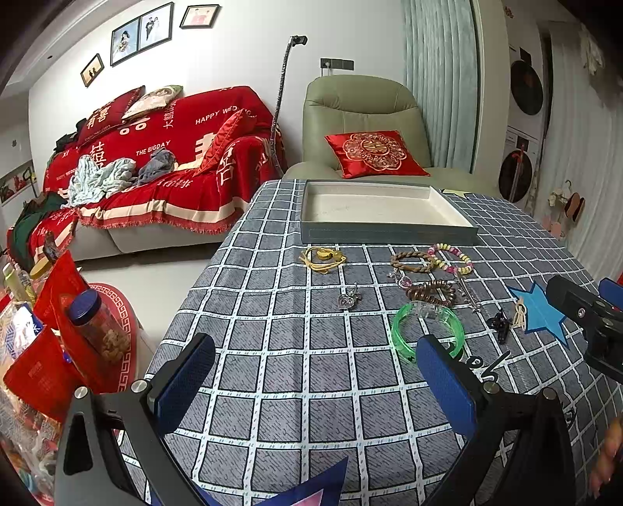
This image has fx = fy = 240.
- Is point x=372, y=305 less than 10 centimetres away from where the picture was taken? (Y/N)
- N
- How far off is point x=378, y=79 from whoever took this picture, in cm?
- I'd estimate 113.3 centimetres.
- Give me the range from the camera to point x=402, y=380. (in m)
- About 0.176 metres.
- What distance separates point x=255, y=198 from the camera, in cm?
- 50.1 centimetres, roughly.
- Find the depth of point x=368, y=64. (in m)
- Approximately 1.351 metres.
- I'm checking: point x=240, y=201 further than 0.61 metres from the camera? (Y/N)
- Y
